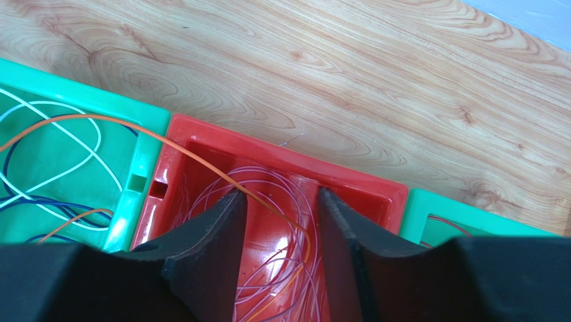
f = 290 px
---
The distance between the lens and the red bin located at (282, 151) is thirteen centimetres.
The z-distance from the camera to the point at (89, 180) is nineteen centimetres.
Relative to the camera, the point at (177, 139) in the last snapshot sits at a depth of thirteen centimetres.
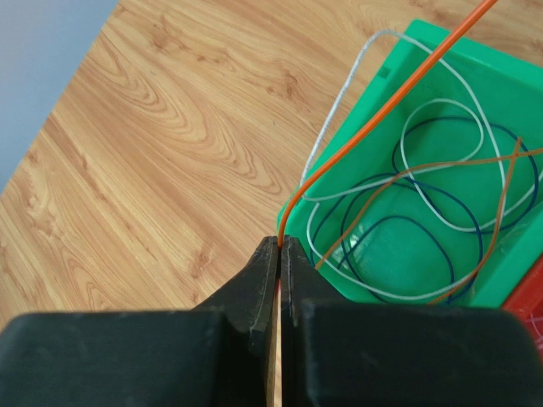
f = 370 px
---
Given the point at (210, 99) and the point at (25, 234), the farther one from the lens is the point at (25, 234).
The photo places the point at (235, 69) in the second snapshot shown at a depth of thirty-six centimetres.
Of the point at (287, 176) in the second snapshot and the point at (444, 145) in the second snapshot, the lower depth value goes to the point at (444, 145) in the second snapshot.
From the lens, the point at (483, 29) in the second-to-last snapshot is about twenty-four centimetres away.
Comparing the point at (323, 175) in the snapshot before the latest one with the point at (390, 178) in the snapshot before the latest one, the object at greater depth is the point at (390, 178) in the snapshot before the latest one.
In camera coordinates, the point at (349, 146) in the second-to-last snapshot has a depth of twenty-two centimetres.
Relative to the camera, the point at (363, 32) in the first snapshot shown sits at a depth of twenty-three centimetres.
